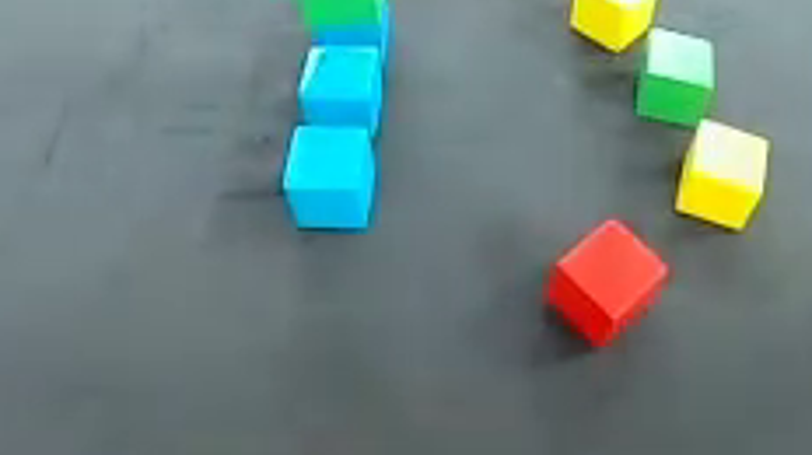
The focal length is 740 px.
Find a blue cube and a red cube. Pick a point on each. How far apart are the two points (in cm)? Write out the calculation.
Blue cube: at (327, 159), depth ~ 28.1 cm
Red cube: at (607, 281), depth ~ 25.8 cm
Gap across the image ~ 11.5 cm
Depth gap = 28.1 - 25.8 = 2.3 cm
Total distance = sqrt(gap across the image**2 + depth gap**2) = sqrt(11.5**2 + 2.3**2) = 11.7 cm
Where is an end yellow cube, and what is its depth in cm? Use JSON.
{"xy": [614, 1], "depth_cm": 31.4}
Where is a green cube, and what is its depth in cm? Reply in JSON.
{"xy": [677, 64], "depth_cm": 29.8}
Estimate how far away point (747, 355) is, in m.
0.276
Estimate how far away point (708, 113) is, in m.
0.324
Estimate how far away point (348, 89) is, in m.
0.296
